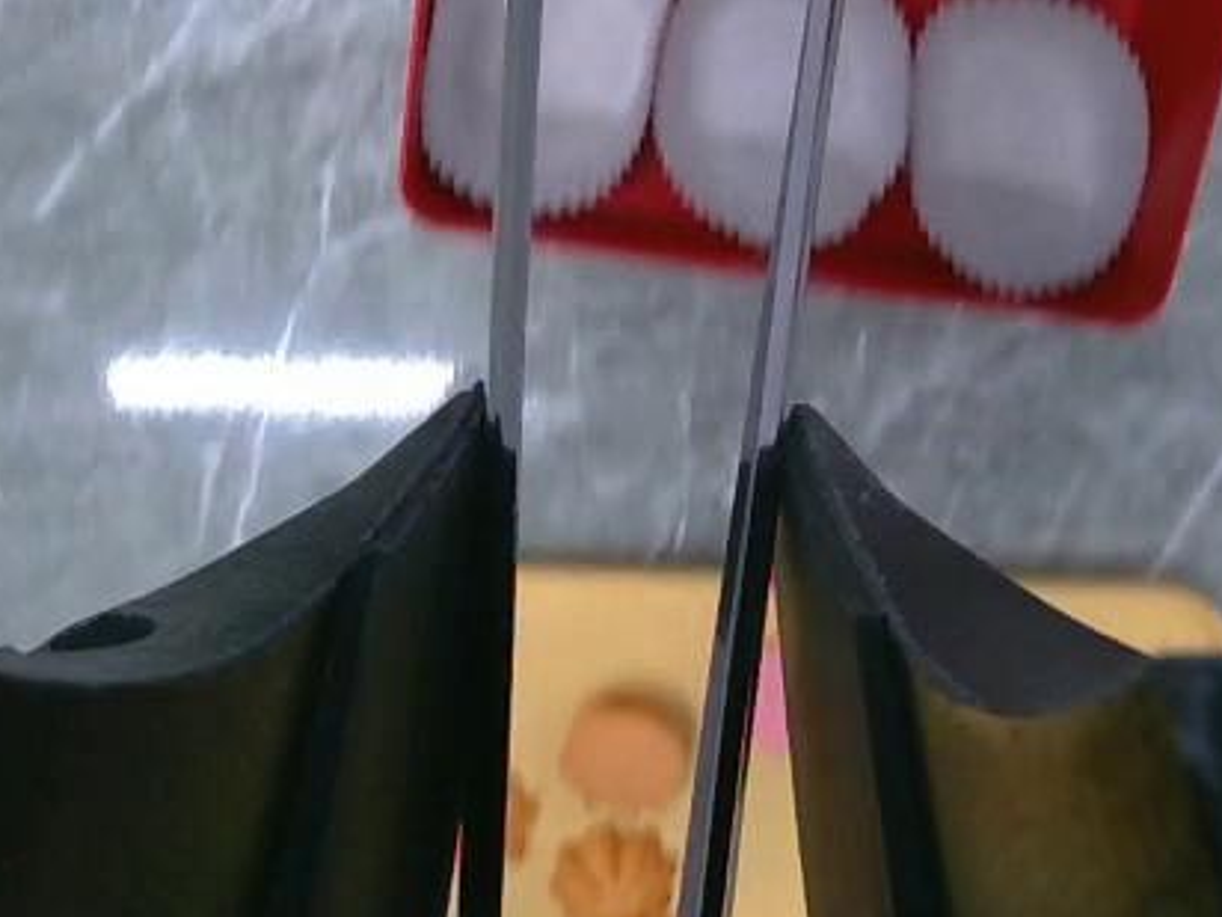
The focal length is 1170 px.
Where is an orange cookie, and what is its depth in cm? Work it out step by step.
Pixel: (627, 740)
Edges: (620, 808), (633, 690)
Apparent size = √((633 - 620)² + (808 - 690)²) = 119 px
Real size ≈ 3.7 cm
Distance from the camera = focal length · real size / apparent size = 1170 · 3.7 / 119 = 36.4 cm
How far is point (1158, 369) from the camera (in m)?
0.370
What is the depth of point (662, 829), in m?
0.398
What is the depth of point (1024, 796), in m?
0.048
